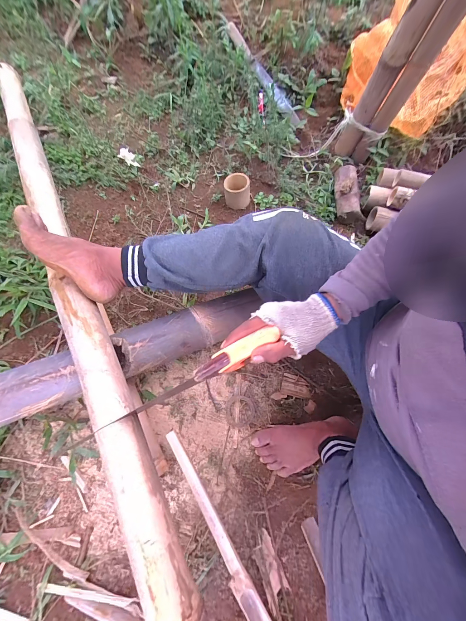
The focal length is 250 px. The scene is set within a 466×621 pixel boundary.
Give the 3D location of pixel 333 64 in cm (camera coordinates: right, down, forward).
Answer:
(36.3, -89.1, 91.3)

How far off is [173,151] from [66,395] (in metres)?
0.823

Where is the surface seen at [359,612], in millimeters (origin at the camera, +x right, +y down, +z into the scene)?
(117, 280, 234)

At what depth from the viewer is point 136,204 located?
81.3 cm

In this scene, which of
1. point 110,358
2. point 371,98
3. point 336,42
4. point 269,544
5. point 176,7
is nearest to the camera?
point 110,358

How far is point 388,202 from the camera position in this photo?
742 mm

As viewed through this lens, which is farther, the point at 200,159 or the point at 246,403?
the point at 200,159

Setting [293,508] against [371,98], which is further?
[371,98]

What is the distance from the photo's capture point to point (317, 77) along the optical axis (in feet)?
2.990

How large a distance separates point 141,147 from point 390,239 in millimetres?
895

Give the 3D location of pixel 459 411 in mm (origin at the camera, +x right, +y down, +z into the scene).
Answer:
(193, 86, 214)

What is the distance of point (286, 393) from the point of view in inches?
24.23

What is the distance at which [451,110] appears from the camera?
2.547ft

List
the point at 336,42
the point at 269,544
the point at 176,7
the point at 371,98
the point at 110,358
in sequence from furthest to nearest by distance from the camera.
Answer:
the point at 336,42 > the point at 176,7 > the point at 371,98 > the point at 269,544 > the point at 110,358

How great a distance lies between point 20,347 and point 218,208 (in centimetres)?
67.6

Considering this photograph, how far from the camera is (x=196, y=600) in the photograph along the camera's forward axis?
0.332 meters

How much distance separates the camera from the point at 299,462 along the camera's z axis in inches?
21.52

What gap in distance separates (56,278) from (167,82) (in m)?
0.879

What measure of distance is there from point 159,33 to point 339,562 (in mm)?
1469

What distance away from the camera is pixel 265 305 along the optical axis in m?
0.377

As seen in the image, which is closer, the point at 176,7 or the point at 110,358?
the point at 110,358

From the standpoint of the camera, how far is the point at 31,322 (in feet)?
2.189

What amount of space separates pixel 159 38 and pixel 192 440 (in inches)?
52.68
